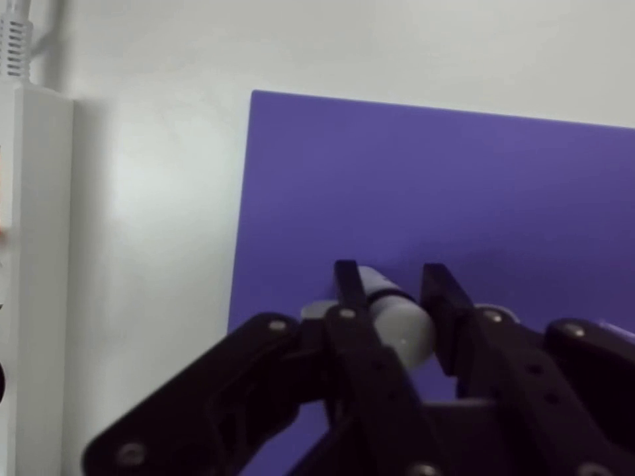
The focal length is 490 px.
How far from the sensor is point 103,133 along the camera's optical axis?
0.228 metres

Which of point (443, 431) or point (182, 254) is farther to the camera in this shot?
point (182, 254)

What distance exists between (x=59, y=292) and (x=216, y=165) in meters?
0.097

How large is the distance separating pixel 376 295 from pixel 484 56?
122mm

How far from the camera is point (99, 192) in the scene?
0.231 meters

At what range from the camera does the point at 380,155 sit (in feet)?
0.730

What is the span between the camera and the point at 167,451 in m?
0.080

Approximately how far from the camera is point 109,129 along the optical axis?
0.228 metres

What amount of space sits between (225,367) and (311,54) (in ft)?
0.533

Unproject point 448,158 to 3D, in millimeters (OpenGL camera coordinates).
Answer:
(59, 36, -222)

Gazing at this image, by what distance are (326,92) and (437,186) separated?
0.217 feet

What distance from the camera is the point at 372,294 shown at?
0.575 feet

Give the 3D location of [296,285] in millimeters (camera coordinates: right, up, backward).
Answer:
(-10, -23, -231)

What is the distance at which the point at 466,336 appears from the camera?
133 mm

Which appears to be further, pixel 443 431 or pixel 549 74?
pixel 549 74

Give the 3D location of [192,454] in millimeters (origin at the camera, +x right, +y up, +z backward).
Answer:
(-22, -37, -83)

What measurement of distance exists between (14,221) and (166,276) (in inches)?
2.69

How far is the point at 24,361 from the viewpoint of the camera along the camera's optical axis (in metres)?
0.209

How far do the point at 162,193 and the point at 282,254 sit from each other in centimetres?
6.4

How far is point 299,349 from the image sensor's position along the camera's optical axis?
0.120 metres
